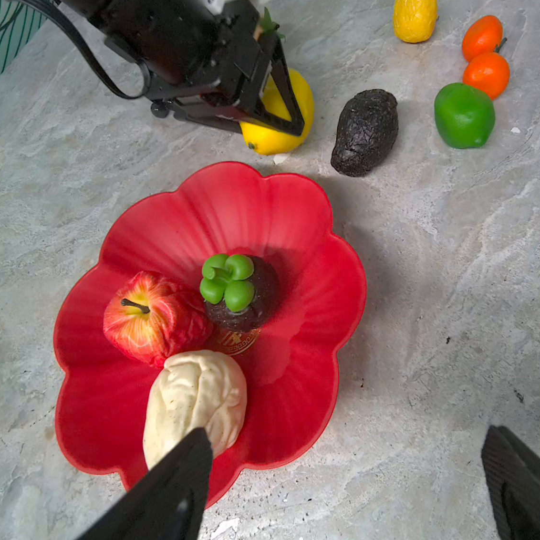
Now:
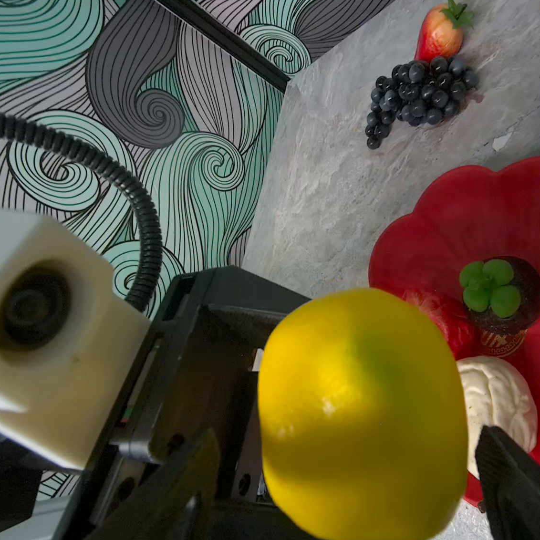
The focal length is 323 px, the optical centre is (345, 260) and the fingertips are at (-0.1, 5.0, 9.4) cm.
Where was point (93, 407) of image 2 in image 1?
out of view
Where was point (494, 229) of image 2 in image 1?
[249, 228]
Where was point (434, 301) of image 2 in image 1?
[169, 286]
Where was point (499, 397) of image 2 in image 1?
[206, 389]
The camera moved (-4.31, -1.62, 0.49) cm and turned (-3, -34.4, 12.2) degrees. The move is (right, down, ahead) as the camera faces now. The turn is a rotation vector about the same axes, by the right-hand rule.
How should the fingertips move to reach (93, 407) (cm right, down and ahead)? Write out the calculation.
Same point in image 1: out of view, so can't triangulate
Depth ≈ 10.6 cm
Right of the camera ≈ -8.3 cm
Down from the camera ≈ 4.5 cm
From the fingertips = (right, down, depth) - fingertips = (-8.3, 4.5, 10.6) - (-0.1, 5.0, 9.4) = (-8.2, -0.5, 1.2) cm
If I closed now, would that point be between the fingertips? no
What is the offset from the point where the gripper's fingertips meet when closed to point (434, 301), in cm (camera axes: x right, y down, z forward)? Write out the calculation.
Same point in image 1: (169, 286)
Lens distortion: small
Without the rotation = (169, 286) rotated by (3, 34.4, -12.2) degrees = (383, 279)
Parallax in x = 383 - 434 = -51 px
Pixels from centre = 383 - 345 = 38 px
Depth = (focal length · move right - pixels from centre · move ahead) / parallax = (323 · (-4.31) - 38 · 0.49) / (-51) = (-1392.13 - 18.62) / (-51) = -1410.75 / (-51) = 27.7 cm
Right of the camera ≈ 7.6 cm
Down from the camera ≈ 3.2 cm
From the fingertips = (right, down, depth) - fingertips = (7.6, 3.2, 27.7) - (-0.1, 5.0, 9.4) = (7.7, -1.8, 18.3) cm
If I closed now, would that point be between the fingertips? no
